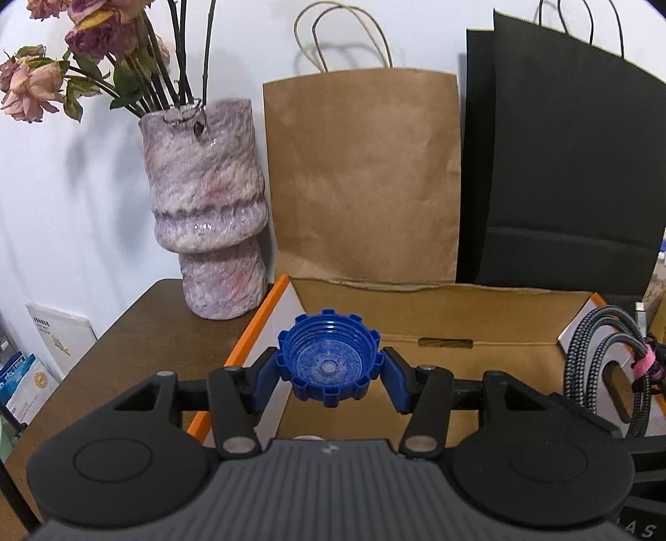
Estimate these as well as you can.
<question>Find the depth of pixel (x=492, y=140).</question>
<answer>Roughly 219 mm.</answer>
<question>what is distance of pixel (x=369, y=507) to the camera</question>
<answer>It's about 42 mm away.</answer>
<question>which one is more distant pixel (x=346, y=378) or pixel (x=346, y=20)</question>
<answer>pixel (x=346, y=20)</answer>
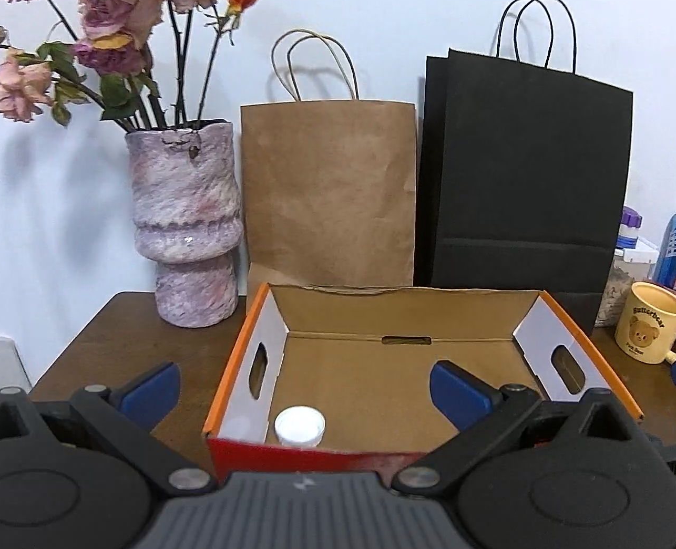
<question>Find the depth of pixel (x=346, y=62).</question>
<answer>Roughly 435 mm.</answer>
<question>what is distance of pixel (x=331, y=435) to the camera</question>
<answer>It's about 320 mm away.</answer>
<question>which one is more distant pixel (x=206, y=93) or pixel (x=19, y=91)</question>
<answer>pixel (x=206, y=93)</answer>
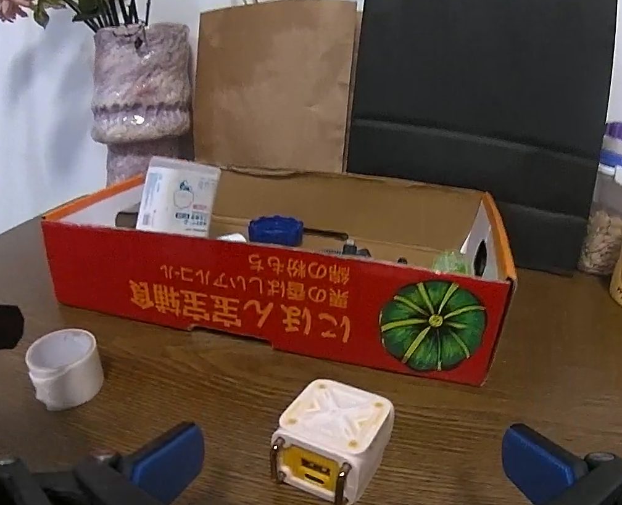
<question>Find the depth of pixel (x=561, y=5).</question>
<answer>Roughly 351 mm.</answer>
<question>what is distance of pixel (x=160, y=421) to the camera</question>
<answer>It's about 218 mm away.</answer>
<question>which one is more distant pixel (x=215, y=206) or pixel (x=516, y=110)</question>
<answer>pixel (x=215, y=206)</answer>
